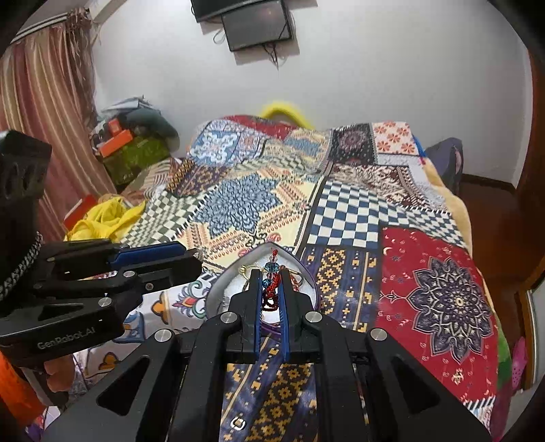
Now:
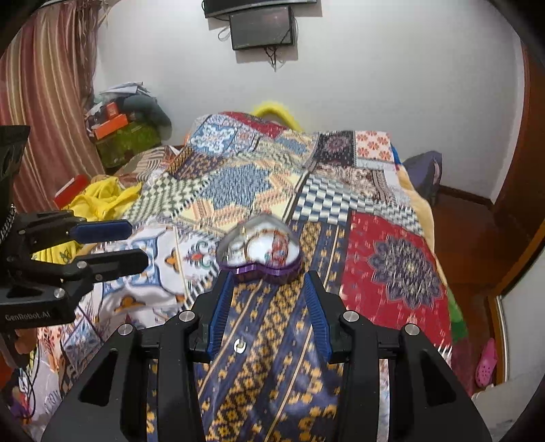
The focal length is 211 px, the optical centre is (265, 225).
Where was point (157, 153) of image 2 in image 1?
[164, 166]
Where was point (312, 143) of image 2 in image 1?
[326, 142]
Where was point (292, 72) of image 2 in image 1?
[295, 68]
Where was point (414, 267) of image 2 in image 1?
[462, 301]
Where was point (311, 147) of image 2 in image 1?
[325, 145]
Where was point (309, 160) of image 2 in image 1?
[324, 161]
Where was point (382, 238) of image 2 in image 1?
[424, 263]
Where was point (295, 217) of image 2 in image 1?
[311, 240]
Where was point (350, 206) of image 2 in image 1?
[380, 220]
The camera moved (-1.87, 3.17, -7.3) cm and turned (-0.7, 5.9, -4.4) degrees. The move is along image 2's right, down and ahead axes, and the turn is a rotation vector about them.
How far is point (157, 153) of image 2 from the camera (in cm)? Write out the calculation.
Same point in image 1: (164, 166)
Lens distortion: too large to triangulate
Depth: about 102.7 cm
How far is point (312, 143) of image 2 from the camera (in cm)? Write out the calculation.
Same point in image 1: (326, 142)
Lens distortion: too large to triangulate
Depth: about 72.0 cm
